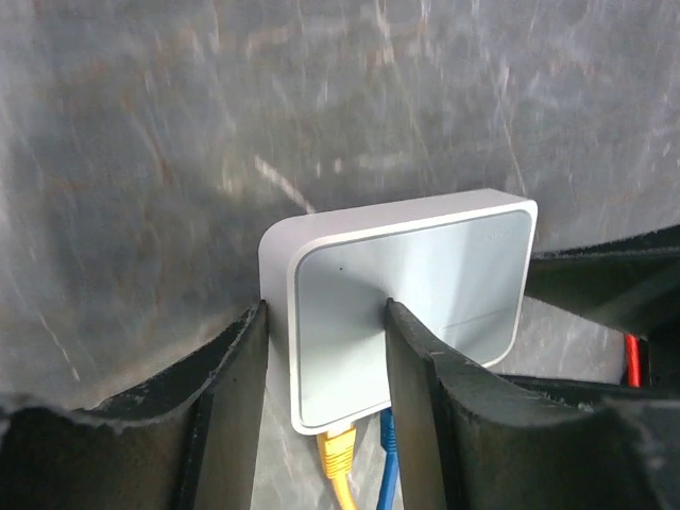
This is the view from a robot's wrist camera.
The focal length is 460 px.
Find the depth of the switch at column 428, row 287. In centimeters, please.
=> 15cm
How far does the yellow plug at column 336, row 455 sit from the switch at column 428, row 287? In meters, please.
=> 0.08m
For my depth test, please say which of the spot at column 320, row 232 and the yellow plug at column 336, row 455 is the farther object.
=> The yellow plug at column 336, row 455
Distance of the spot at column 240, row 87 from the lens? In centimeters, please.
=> 13cm
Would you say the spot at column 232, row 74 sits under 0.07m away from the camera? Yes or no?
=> No
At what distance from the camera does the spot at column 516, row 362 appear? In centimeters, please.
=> 24cm
